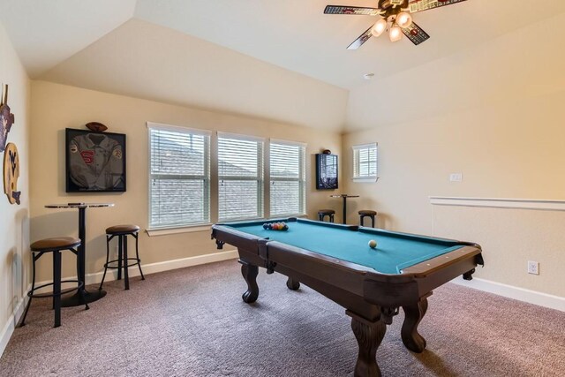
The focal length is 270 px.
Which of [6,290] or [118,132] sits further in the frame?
[118,132]

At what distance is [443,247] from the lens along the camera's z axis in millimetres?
2057

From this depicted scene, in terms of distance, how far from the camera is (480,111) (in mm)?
3768

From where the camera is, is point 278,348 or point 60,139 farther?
point 60,139

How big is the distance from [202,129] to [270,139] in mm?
1269

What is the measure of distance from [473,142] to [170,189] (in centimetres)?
446

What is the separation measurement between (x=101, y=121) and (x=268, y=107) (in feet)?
8.02

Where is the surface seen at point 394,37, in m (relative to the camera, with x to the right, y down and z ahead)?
(1.05, -1.42, 2.52)

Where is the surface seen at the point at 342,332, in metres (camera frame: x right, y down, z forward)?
(0.51, 1.23, 2.29)

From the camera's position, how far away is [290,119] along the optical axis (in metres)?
5.09

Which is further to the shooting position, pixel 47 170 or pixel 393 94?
pixel 393 94

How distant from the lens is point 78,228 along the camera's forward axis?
3.33m

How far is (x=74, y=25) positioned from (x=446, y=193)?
16.4 feet

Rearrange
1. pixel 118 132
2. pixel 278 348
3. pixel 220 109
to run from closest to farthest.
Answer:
pixel 278 348 → pixel 118 132 → pixel 220 109

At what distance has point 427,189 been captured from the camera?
14.5 feet

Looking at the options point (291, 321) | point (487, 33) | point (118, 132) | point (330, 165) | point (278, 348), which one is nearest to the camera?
point (278, 348)

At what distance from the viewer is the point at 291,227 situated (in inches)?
120

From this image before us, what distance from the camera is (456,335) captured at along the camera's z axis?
89.0 inches

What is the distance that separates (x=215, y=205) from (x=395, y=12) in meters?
3.41

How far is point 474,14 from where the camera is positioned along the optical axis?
2.67 meters

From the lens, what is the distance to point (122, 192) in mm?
3600

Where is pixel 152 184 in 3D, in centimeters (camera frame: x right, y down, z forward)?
(-187, -6, 384)

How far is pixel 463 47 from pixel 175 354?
4373 millimetres
